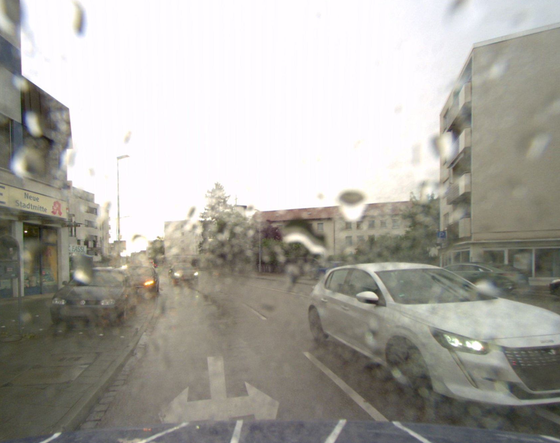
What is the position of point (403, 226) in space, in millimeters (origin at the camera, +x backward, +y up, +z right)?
(-54758, -1193, 20154)

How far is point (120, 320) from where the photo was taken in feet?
22.4

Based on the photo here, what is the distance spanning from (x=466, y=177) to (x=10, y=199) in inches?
941

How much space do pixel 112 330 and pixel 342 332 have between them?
228 inches

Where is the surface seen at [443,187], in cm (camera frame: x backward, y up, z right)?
(-2928, 266, 1384)

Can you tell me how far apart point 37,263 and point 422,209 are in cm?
3568

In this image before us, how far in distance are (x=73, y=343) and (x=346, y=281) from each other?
222 inches

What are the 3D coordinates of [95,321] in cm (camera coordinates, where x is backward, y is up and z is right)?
(-632, -228, -428)

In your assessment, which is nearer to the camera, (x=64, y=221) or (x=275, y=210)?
(x=64, y=221)

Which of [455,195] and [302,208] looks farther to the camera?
[302,208]

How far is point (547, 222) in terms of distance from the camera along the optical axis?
19437 mm

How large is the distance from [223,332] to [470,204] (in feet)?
77.9

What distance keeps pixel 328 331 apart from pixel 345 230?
52.7 metres

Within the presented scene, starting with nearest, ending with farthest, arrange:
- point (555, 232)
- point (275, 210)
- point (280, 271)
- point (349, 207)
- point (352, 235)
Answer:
point (555, 232), point (280, 271), point (352, 235), point (349, 207), point (275, 210)

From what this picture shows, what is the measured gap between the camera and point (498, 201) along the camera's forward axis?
20157 millimetres

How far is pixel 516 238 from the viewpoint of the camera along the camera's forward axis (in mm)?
19722

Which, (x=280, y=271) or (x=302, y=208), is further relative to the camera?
(x=302, y=208)

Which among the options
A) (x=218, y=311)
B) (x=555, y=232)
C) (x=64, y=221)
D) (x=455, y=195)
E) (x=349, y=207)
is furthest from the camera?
(x=349, y=207)

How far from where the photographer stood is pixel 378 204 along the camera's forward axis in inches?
2353

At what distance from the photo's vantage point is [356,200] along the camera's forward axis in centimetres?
6060

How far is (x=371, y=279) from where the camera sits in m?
4.54

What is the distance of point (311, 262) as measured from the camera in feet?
118

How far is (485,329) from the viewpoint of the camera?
3.25 meters
